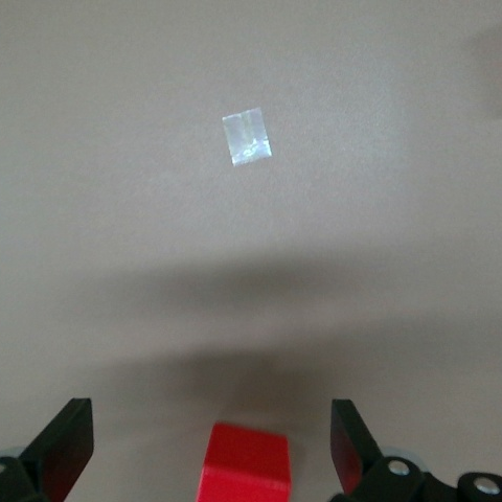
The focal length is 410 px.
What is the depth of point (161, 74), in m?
0.24
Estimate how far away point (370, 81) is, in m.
0.24
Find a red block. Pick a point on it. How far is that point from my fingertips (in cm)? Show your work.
Where the fingertips would meet: at (213, 408), depth ≈ 16.4 cm
Red block: at (246, 464), depth ≈ 22.7 cm
Forward = object depth − fingertip depth = 22.7 − 16.4 = 6.3 cm
Right of the fingertips ≈ 1.5 cm
Down from the fingertips ≈ 5.6 cm
Total distance = √(forward² + right² + down²) = √(6.3² + 1.5² + 5.6²) = 8.6 cm
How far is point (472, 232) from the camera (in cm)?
24.2
